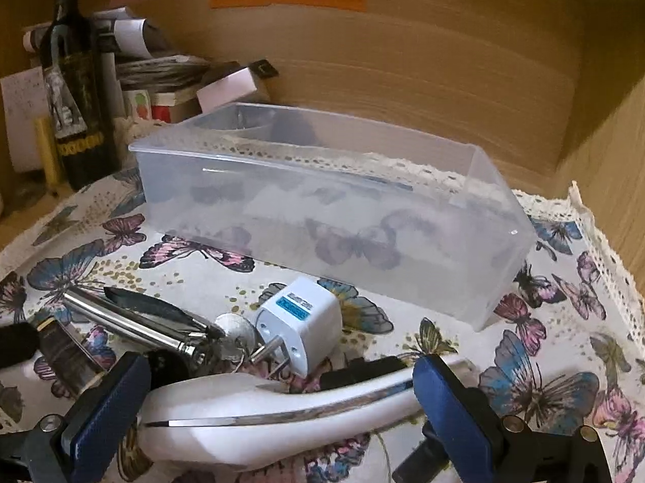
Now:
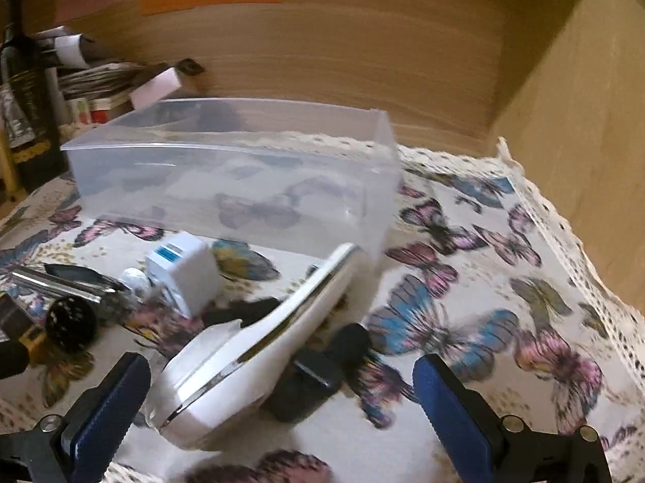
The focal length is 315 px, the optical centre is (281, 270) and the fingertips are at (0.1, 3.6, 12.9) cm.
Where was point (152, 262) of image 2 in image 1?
[267, 313]
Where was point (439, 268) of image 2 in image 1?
[531, 323]
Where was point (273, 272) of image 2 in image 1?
[387, 324]
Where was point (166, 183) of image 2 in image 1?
[244, 199]
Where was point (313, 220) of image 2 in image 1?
[414, 262]
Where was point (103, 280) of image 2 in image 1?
[187, 320]
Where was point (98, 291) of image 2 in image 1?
[182, 334]
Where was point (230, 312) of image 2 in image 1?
[350, 373]
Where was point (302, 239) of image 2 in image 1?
[407, 284]
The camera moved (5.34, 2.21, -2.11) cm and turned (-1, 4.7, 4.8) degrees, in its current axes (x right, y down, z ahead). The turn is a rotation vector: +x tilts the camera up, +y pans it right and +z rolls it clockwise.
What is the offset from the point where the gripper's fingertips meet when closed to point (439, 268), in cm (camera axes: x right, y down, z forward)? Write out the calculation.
Same point in image 1: (531, 323)
Lens distortion: too large to triangulate
Depth ≈ 20.7 cm
Right of the camera ≈ 11.4 cm
Down from the camera ≈ -0.1 cm
From the fingertips = (right, down, depth) - fingertips = (11.4, -0.1, 20.7) - (0.1, 3.6, 12.9) = (11.3, -3.7, 7.8) cm
If I closed now, would that point be between the fingertips? no
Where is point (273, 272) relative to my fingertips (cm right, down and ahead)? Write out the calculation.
Same point in image 1: (387, 324)
Lens distortion: small
Corrected for the turn = (387, 324) rotated by (1, -4.7, -4.8) degrees = (363, 309)
Disparity in x = 363 - 273 = 90 px
Pixels from centre = 363 - 281 = 82 px
Depth = (focal length · move right - pixels from centre · move ahead) / disparity = (315 · 5.34 - 82 · (-2.11)) / 90 = (1682.1 - (-173.02)) / 90 = 1855.12 / 90 = 20.6 cm
Right of the camera = (x - centre x) · depth / focal length = (273 - 281) · 20.6 / 315 = -0.5 cm
Down from the camera = (y - centre y) · depth / focal length = (272 - 270) · 20.6 / 315 = 0.1 cm
From the fingertips = (right, down, depth) - fingertips = (-0.5, 0.1, 20.6) - (0.1, 3.6, 12.9) = (-0.6, -3.5, 7.7) cm
If I closed now, would that point be between the fingertips? no
